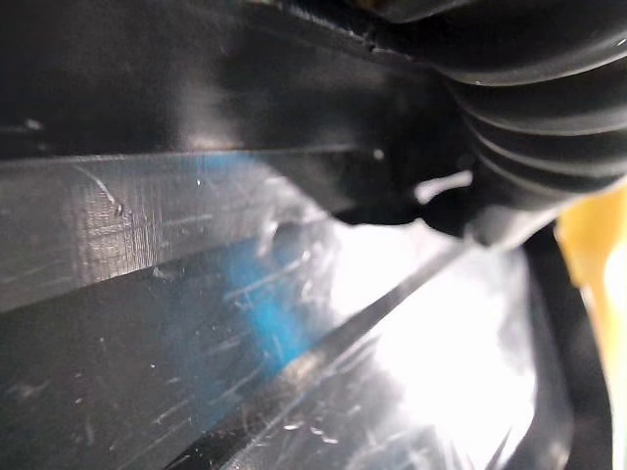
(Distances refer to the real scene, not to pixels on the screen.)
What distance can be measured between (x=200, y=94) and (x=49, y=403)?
6.3cm

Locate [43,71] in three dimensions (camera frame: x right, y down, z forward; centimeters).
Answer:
(-3.5, -2.2, 3.7)

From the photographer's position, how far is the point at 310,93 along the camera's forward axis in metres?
0.07

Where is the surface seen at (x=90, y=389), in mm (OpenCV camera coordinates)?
(-43, 27, 55)

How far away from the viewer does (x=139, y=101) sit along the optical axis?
0.188 ft

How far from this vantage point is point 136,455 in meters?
0.06

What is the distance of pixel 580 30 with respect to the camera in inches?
1.65

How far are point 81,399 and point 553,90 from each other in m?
0.10

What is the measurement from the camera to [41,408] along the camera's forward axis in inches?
1.91

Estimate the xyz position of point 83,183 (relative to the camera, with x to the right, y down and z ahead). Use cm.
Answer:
(-4.5, -1.1, 5.5)

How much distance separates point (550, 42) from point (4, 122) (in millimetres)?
81

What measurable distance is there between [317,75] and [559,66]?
0.04 m

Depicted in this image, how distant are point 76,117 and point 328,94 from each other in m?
0.05

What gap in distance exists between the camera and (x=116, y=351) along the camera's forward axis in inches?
2.28

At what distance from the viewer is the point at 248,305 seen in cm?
9.0

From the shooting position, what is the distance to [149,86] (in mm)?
56

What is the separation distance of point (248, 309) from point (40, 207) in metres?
0.06

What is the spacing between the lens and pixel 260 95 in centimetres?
6.7
